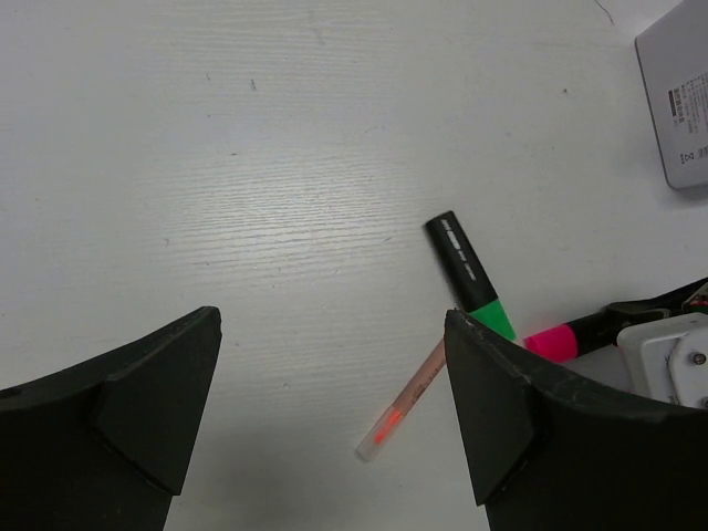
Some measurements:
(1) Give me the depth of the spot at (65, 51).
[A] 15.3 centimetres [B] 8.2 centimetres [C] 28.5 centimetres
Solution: C
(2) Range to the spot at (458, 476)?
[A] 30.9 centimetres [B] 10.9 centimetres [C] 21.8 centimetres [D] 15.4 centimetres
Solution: A
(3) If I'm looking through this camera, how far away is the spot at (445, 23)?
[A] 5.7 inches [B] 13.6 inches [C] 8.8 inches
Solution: B
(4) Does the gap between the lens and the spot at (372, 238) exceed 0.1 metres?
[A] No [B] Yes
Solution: B
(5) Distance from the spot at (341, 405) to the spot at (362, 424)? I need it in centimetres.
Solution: 2.0 centimetres
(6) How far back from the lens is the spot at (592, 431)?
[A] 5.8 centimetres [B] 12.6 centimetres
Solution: A
